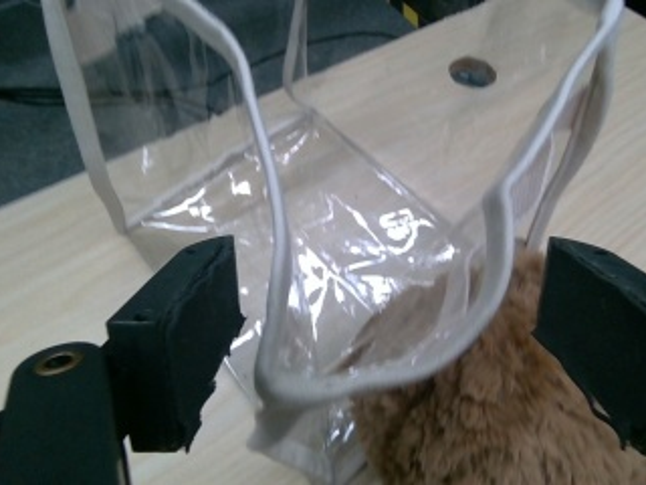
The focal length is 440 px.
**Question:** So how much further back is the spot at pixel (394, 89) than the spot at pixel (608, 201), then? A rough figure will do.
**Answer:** The distance from the camera to the spot at pixel (394, 89) exceeds that to the spot at pixel (608, 201) by 8 centimeters.

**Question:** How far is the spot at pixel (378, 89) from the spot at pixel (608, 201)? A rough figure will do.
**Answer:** Between the spot at pixel (378, 89) and the spot at pixel (608, 201), the distance is 24 centimeters.

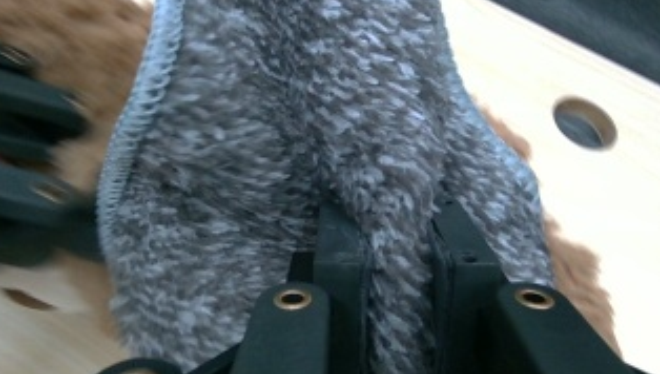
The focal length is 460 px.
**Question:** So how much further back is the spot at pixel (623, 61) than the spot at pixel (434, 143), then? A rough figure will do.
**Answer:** The distance from the camera to the spot at pixel (623, 61) exceeds that to the spot at pixel (434, 143) by 131 centimeters.

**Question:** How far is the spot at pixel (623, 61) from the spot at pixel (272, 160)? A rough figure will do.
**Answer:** Between the spot at pixel (623, 61) and the spot at pixel (272, 160), the distance is 165 centimeters.

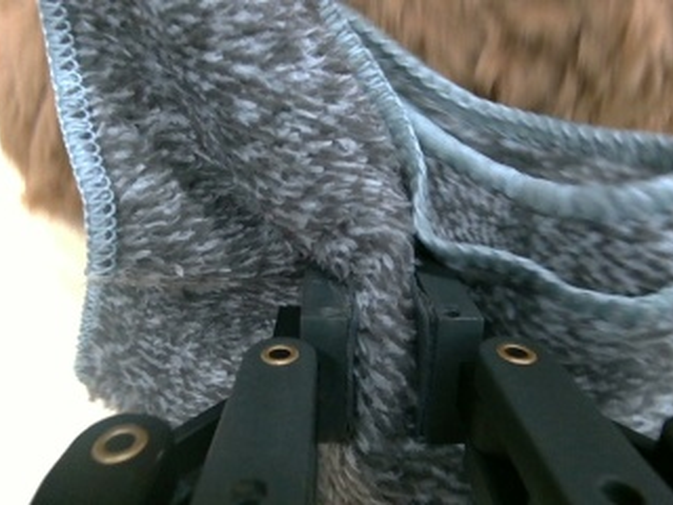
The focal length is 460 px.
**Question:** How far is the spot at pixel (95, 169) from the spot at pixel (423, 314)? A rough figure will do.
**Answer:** Between the spot at pixel (95, 169) and the spot at pixel (423, 314), the distance is 7 centimeters.

